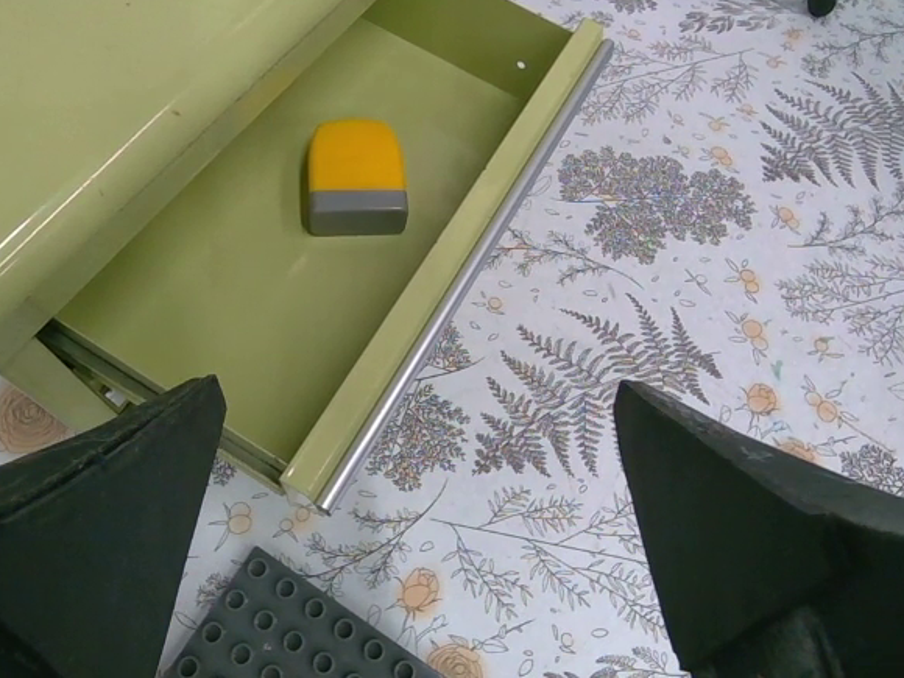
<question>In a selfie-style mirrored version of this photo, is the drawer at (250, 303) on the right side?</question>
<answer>yes</answer>
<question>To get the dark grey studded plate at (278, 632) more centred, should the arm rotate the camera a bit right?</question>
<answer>no</answer>
